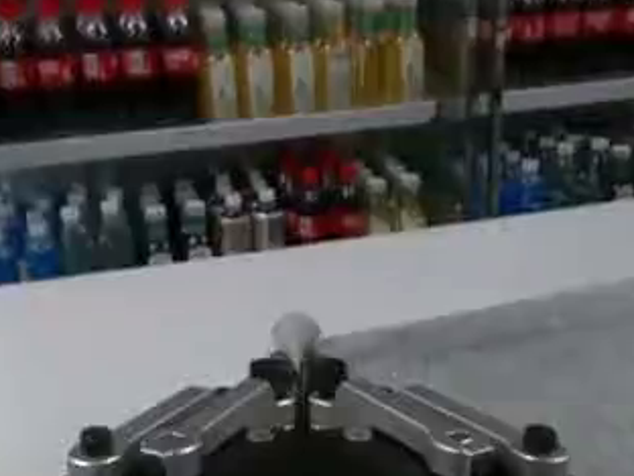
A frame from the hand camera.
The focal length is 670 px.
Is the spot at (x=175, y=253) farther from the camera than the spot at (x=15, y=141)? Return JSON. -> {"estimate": true}
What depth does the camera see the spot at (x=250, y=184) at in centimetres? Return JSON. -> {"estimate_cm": 135}
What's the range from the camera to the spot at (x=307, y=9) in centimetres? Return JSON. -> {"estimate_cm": 123}
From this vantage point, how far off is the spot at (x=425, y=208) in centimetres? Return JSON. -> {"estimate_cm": 141}
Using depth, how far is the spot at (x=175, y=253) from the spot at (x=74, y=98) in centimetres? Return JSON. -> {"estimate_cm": 35}
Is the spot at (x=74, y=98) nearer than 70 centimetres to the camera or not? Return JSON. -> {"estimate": false}
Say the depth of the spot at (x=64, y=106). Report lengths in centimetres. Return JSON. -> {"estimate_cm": 114}
